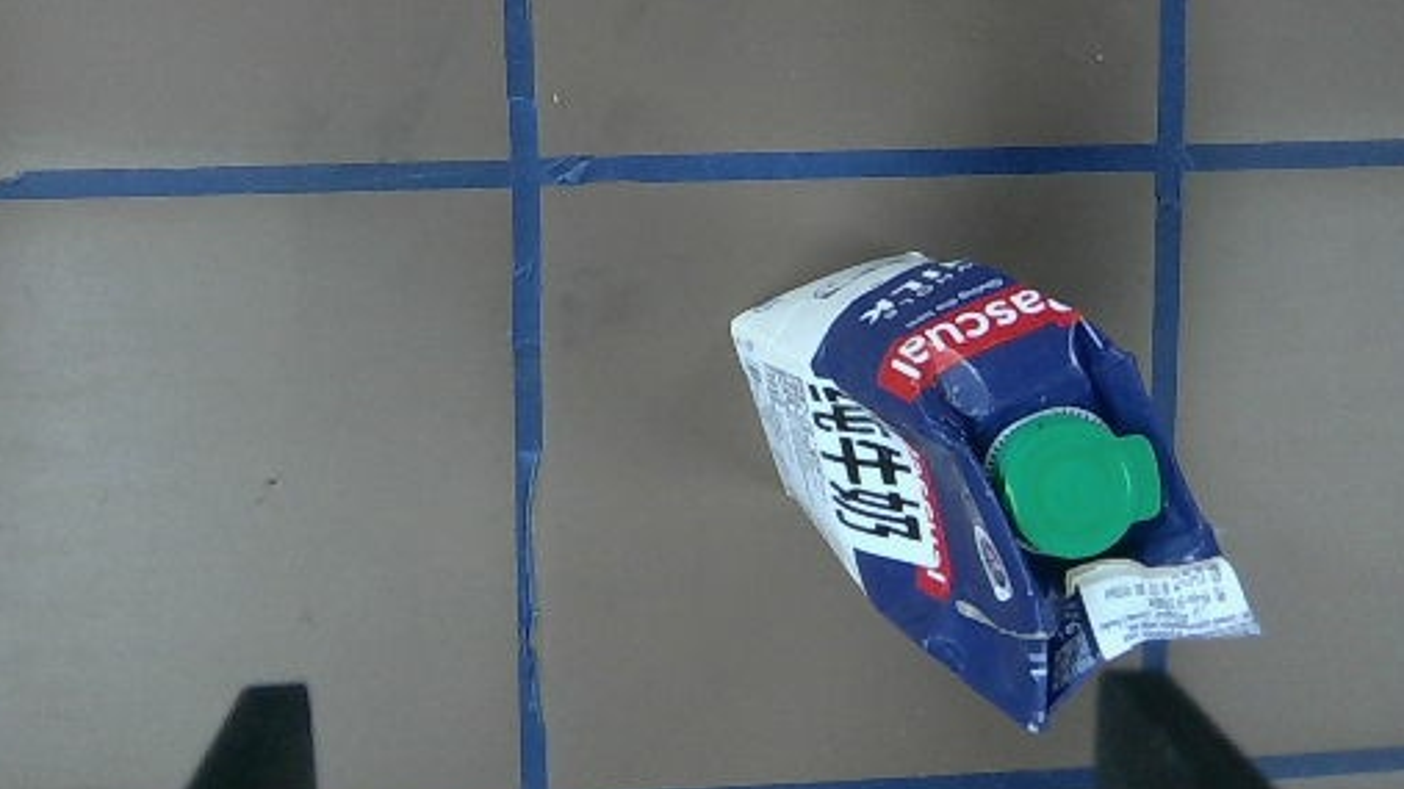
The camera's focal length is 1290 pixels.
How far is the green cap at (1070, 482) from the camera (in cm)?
29.1
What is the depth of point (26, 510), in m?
0.462
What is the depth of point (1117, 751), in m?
0.140
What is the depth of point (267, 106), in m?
0.453
